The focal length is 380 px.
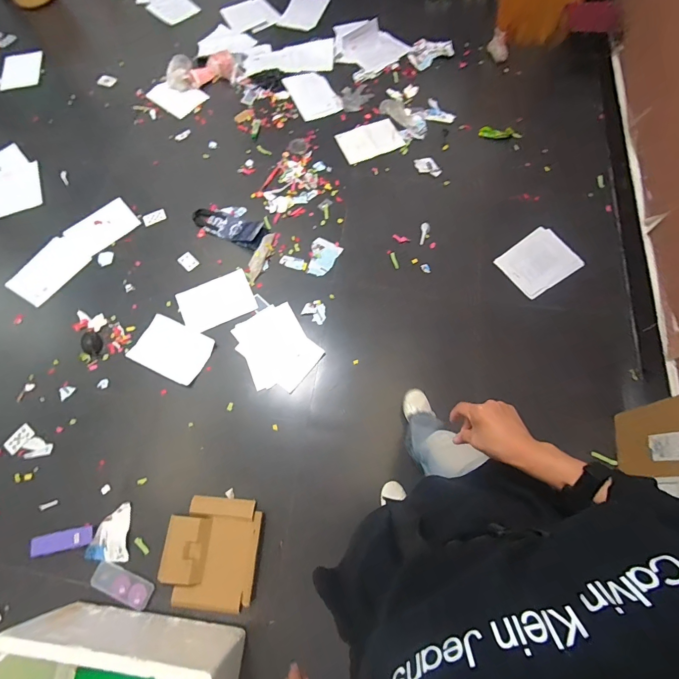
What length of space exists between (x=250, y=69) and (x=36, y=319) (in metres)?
1.490

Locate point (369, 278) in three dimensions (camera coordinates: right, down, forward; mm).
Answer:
(118, -241, 1482)

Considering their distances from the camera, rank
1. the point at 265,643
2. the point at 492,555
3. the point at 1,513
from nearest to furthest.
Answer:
the point at 492,555 → the point at 265,643 → the point at 1,513

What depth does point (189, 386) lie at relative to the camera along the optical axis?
4.381ft

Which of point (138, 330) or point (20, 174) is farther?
point (20, 174)

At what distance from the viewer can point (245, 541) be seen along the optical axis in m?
1.147

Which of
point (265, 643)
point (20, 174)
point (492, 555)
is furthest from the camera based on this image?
point (20, 174)

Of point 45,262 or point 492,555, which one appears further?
point 45,262

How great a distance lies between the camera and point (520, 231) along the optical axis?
1.486 metres

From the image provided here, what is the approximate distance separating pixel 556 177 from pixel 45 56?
259.8 centimetres

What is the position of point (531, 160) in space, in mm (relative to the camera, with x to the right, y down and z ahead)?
(810, -756, 1581)

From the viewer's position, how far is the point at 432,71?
6.109ft

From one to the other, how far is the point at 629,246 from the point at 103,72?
8.190ft

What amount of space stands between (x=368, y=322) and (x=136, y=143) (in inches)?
54.66

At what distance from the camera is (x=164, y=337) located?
4.612 ft

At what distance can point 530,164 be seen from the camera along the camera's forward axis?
154.9cm

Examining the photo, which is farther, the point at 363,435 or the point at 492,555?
the point at 363,435

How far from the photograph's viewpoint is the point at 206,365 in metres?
1.358

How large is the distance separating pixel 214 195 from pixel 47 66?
4.180 ft

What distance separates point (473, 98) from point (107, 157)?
176.1cm

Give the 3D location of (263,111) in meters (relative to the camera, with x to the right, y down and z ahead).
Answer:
(-0.356, -1.067, 1.756)

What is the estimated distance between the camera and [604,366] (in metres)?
1.293

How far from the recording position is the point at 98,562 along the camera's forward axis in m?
1.146
